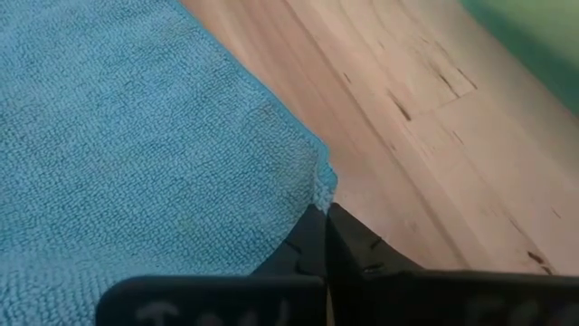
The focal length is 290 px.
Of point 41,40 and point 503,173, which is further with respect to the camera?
point 41,40

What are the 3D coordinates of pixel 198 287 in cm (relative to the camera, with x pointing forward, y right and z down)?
(3.5, -1.1, 1.5)

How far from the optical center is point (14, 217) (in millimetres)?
114

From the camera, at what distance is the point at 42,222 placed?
0.114 metres

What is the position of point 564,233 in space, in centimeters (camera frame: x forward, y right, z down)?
(10.7, 10.0, 2.5)

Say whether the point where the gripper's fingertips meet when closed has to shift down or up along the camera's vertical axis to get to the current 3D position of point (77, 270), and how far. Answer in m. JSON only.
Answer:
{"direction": "down", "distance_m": 0.020}

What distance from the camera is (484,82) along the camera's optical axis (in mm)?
131

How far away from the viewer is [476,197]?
0.368ft

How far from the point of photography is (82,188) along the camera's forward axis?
118mm

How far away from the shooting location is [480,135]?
122mm

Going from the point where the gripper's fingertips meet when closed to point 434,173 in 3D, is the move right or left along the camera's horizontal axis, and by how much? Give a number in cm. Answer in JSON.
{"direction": "right", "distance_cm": 4.7}

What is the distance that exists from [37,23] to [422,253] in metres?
0.208

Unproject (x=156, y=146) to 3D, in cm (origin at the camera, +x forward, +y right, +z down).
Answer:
(12.4, -5.7, -0.8)

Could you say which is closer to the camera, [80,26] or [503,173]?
[503,173]

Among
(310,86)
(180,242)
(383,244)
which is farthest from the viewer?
(310,86)

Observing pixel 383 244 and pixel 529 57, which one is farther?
pixel 529 57

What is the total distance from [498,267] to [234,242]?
95mm

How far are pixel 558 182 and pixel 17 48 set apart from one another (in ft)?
0.813

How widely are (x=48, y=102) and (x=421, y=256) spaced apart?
0.171 m

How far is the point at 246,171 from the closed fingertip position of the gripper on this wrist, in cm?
3.4

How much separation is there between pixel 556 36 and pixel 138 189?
0.189 metres

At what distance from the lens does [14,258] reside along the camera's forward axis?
4.26 inches

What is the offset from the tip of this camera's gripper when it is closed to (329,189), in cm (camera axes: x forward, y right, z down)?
(0.5, 0.5, -0.9)

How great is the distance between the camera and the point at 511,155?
118mm

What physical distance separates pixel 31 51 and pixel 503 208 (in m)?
0.221

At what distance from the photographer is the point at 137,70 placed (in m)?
0.137

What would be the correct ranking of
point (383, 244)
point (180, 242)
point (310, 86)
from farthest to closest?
point (310, 86), point (180, 242), point (383, 244)
